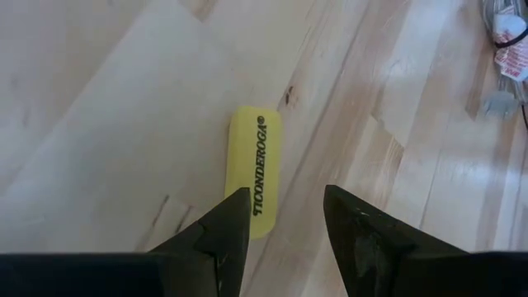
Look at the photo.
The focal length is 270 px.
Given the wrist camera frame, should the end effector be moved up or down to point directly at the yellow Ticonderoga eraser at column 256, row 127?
up
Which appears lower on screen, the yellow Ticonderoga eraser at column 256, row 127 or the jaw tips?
the jaw tips
